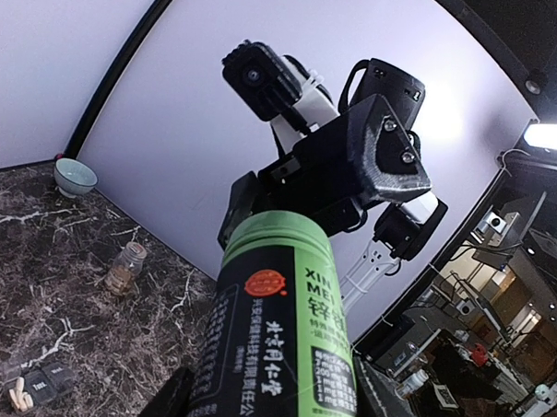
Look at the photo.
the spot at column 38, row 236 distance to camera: 0.46 m
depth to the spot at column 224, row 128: 0.75 m
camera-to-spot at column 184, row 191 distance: 0.79 m
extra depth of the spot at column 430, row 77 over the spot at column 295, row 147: 0.49 m
